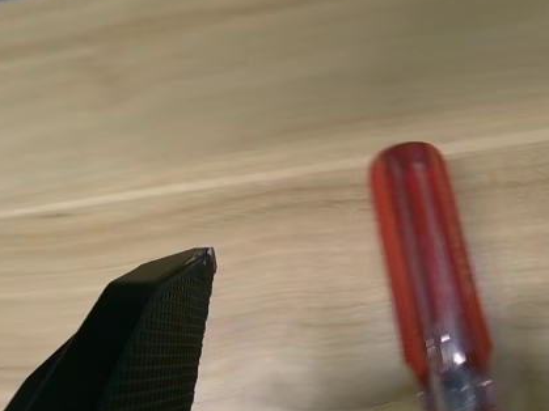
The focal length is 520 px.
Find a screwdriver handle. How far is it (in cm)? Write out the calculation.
Location: (436, 293)
Edges: (395, 313), (476, 295)
Span in pixels = √((476 − 395)² + (313 − 295)²) = 83 px
Real span ≈ 2.3 cm
Depth = focal length × real span / span in pixels = 520 × 2.3 / 83 = 14.4 cm
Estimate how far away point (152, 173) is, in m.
0.184
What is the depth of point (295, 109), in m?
0.181
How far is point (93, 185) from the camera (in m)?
0.187
